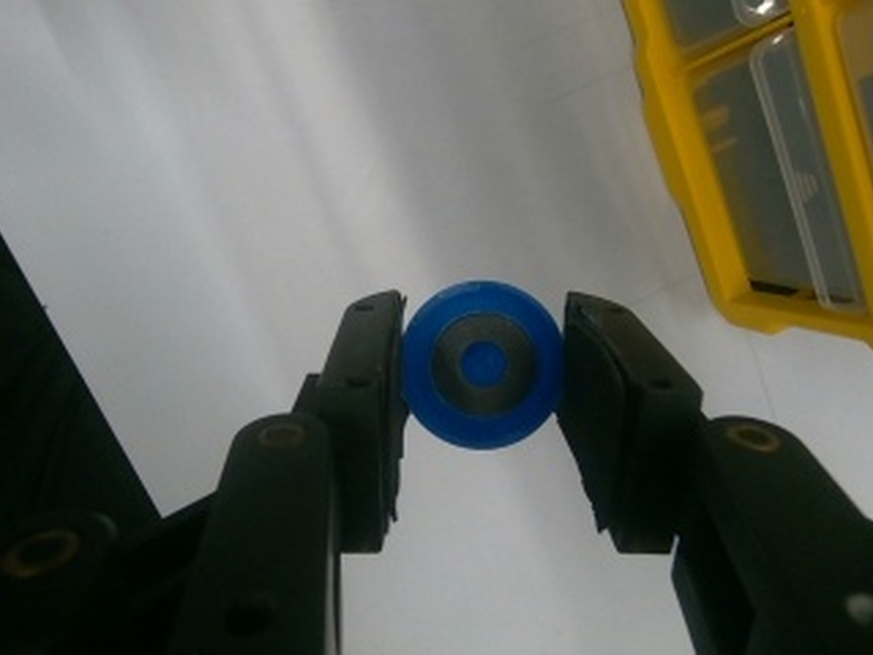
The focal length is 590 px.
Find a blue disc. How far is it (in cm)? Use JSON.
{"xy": [481, 337], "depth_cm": 8.9}
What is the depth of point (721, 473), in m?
0.065
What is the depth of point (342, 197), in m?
0.307
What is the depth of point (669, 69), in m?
0.291
